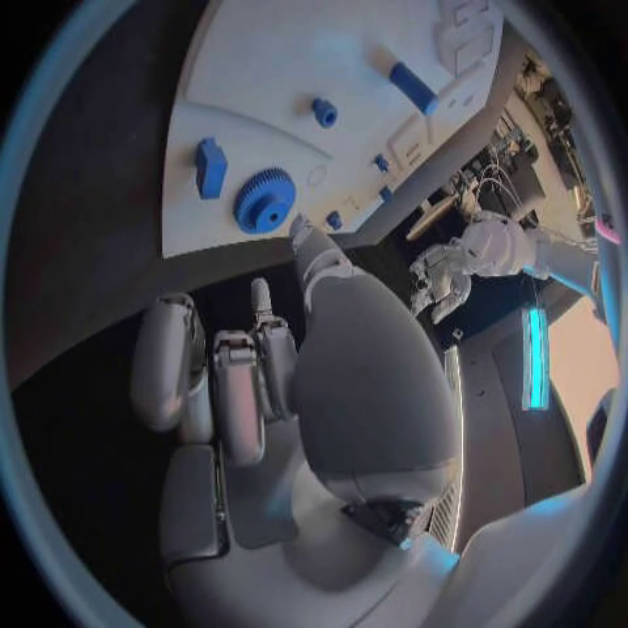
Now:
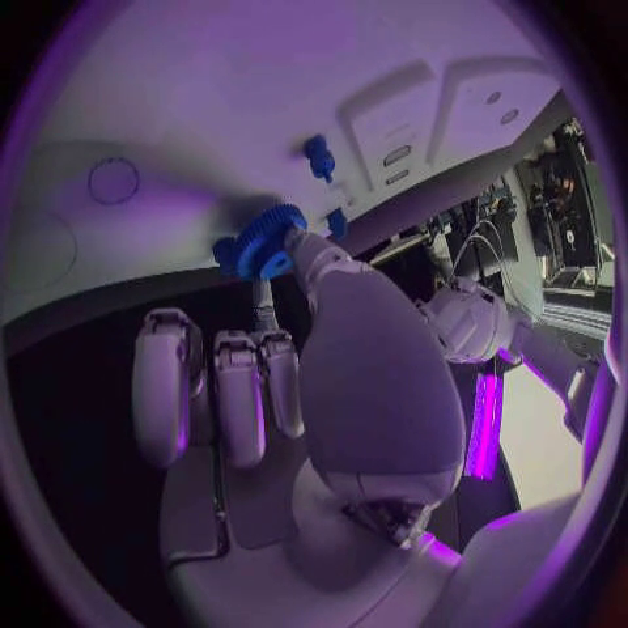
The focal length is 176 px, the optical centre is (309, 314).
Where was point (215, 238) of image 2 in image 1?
[330, 210]
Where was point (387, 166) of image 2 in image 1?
[409, 156]
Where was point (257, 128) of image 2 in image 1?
[362, 156]
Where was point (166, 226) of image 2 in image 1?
[318, 200]
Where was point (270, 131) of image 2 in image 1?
[365, 156]
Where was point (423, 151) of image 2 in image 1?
[425, 141]
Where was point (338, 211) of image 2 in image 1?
[386, 187]
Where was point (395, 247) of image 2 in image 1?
[429, 215]
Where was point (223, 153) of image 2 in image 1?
[349, 166]
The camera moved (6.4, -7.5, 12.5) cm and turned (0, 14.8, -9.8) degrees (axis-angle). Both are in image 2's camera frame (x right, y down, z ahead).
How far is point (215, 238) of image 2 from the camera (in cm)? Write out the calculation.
Same point in image 1: (330, 210)
Lens distortion: too large to triangulate
Depth ~ 12.5 cm
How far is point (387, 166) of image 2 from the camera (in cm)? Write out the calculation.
Same point in image 1: (409, 156)
Lens distortion: too large to triangulate
Depth ~ 11.5 cm
